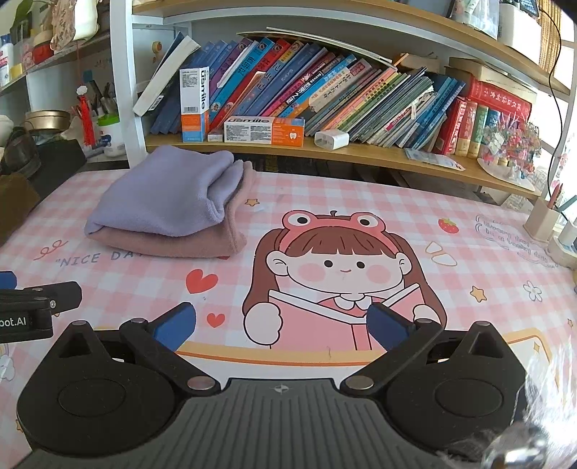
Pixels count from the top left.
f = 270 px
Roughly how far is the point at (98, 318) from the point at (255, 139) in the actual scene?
Roughly 15.1 in.
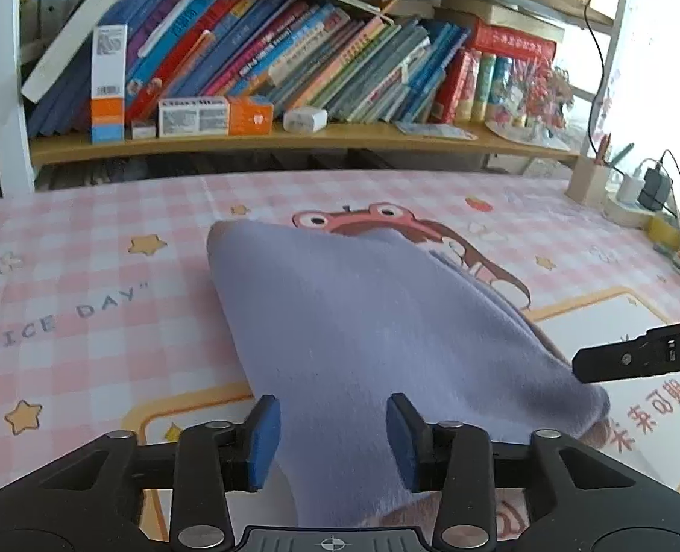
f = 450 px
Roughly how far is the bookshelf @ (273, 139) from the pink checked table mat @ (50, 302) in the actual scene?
Roughly 14.0 in.
